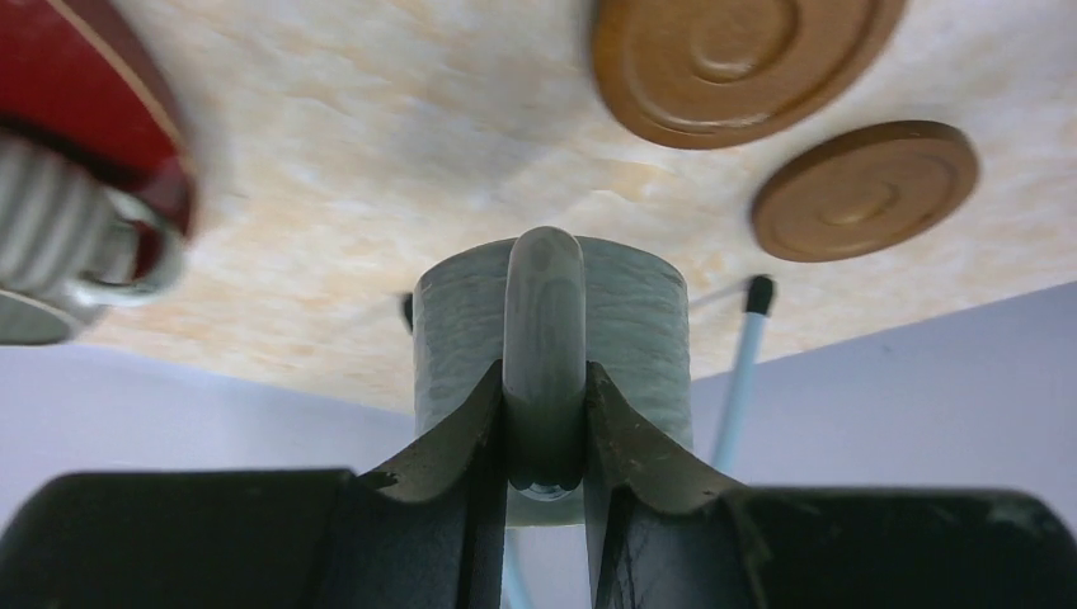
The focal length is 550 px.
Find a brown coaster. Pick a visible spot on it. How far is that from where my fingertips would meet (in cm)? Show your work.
Where the fingertips would meet: pixel (547, 376), depth ≈ 14.9 cm
Brown coaster: pixel (715, 69), depth ≈ 21.2 cm
Forward = object depth - fingertip depth = 21.2 - 14.9 = 6.3 cm
Right of the fingertips ≈ 6.5 cm
Down from the fingertips ≈ -11.1 cm
Total distance = sqrt(forward^2 + right^2 + down^2) = sqrt(6.3^2 + 6.5^2 + (-11.1)^2) = 14.3 cm
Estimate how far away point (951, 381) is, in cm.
46.7
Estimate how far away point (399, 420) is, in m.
0.694
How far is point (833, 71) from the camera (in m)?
0.211
